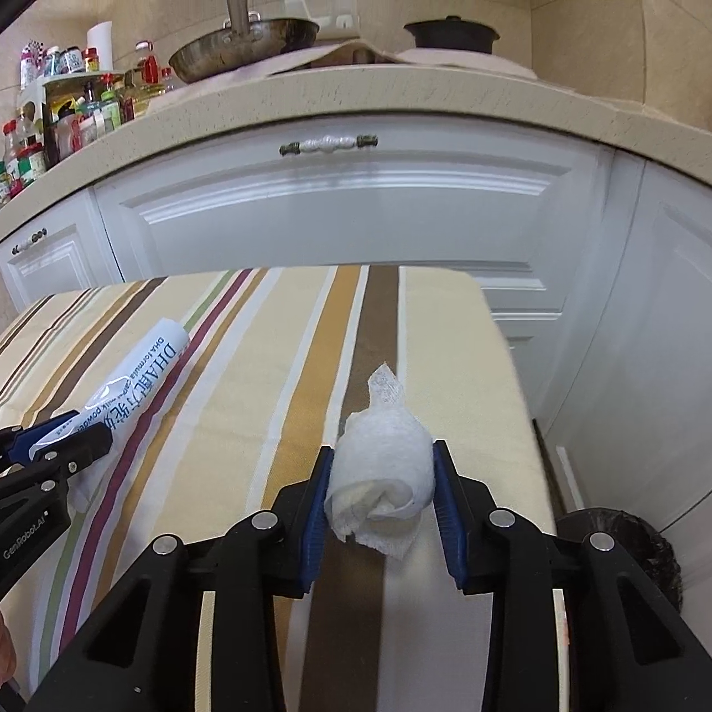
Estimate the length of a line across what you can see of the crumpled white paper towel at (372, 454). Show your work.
Real size ~ 3.3 cm
Edges: (336, 442), (434, 476)
Size in the image = sqrt((434 - 336)**2 + (476 - 442)**2) = 104 px
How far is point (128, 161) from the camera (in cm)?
30.1
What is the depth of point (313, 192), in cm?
39.5
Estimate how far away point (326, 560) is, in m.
0.130
